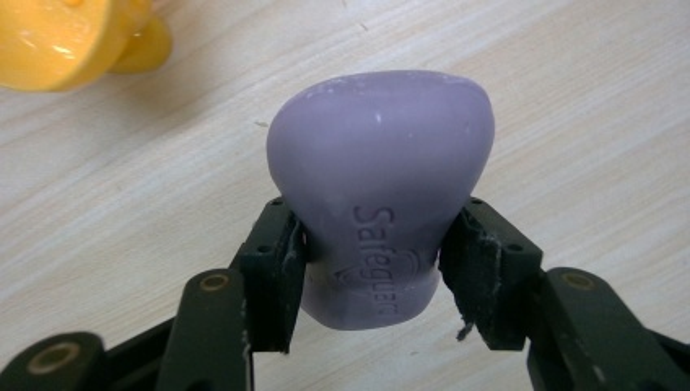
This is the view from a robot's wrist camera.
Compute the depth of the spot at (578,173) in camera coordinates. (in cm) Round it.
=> 18 centimetres
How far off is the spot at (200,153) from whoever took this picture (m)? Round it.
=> 0.17 metres
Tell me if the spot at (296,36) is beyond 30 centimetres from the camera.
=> no
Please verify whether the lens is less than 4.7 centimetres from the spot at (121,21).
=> no
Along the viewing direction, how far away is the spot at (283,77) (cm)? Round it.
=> 17 centimetres
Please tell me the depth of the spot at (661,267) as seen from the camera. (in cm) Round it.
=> 19 centimetres
